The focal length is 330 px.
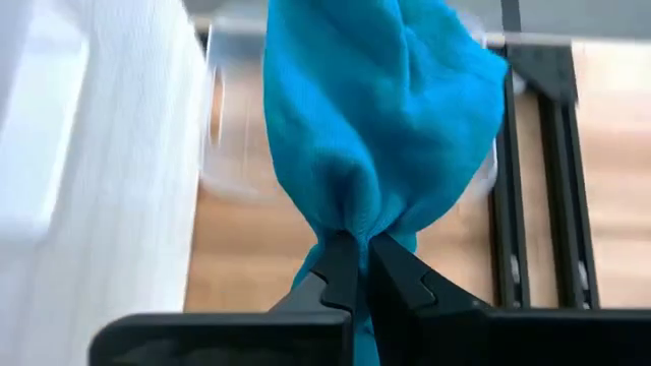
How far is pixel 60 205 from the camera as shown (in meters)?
0.128

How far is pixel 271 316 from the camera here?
35 millimetres

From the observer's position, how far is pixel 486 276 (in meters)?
0.279

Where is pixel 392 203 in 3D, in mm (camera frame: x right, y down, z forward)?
(18, 7, 102)

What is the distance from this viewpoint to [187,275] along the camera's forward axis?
274 mm

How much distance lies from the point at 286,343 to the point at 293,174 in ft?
0.235

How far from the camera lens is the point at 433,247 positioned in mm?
284

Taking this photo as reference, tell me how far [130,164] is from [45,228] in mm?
64

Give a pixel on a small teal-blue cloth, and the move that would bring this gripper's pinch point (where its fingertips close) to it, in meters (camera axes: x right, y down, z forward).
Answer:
(378, 113), offset (0.004, -0.041, -0.002)

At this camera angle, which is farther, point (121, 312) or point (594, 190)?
point (594, 190)

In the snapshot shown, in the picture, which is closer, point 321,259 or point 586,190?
point 321,259

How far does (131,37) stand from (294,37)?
113mm

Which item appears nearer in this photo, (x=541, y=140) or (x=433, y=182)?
(x=433, y=182)

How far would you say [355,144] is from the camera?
0.103 m

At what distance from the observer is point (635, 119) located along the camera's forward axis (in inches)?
12.01

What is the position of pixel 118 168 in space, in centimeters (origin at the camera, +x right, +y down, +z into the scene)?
(-11.0, -0.7, 16.8)

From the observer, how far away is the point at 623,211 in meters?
0.287

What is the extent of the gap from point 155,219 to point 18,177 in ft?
0.354
